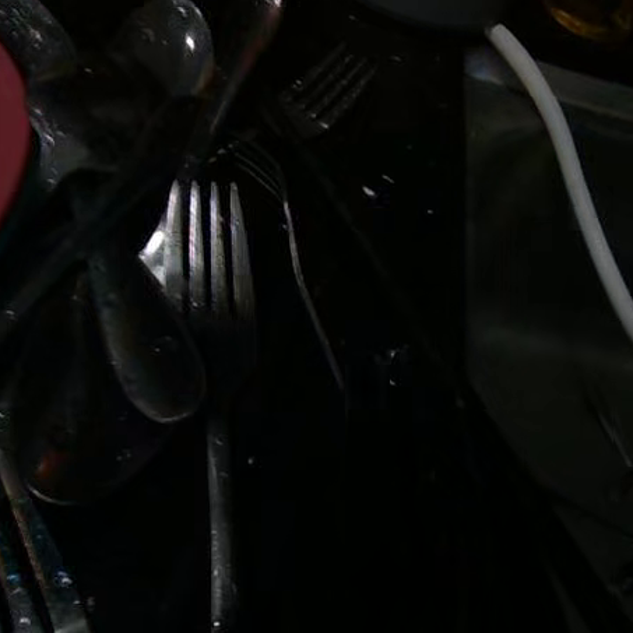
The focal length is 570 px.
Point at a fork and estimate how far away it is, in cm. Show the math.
Location: (319, 98)
Edges: (311, 69), (346, 110)
Size in the image = √((346 − 311)² + (110 − 69)²) = 54 px
Real size ≈ 2.2 cm
Depth = focal length × real size ÷ size in the image = 570 × 2.2 ÷ 54 = 23.2 cm
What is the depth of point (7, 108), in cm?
16.8
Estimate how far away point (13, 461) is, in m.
0.119
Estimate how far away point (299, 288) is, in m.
0.161
